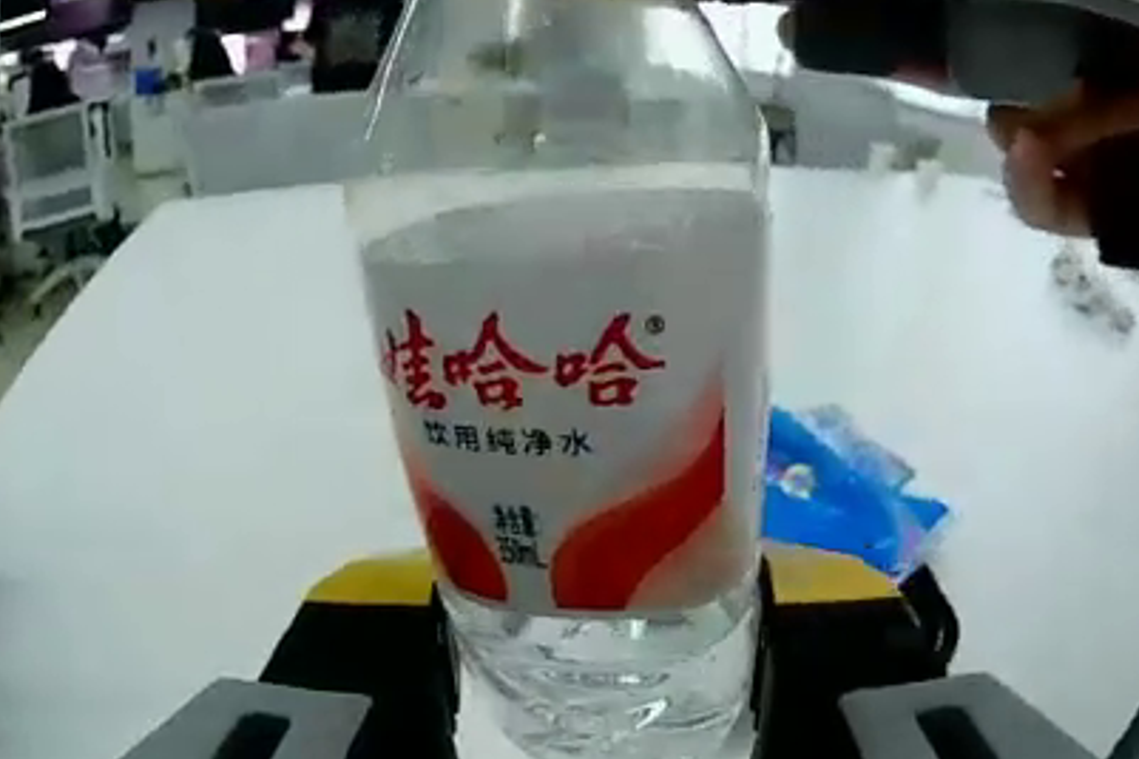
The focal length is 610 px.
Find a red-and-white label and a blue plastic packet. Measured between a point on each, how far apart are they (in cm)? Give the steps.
Red-and-white label: at (569, 339), depth ≈ 6.0 cm
Blue plastic packet: at (836, 496), depth ≈ 29.0 cm
Difference across the image ≈ 17.2 cm
Depth difference = 29.0 - 6.0 = 23.0 cm
Total distance = √(difference across the image² + depth difference²) = √(17.2² + 23.0²) = 28.7 cm
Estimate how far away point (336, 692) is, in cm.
6.1
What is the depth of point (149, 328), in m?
0.490
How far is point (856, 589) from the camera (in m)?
0.079
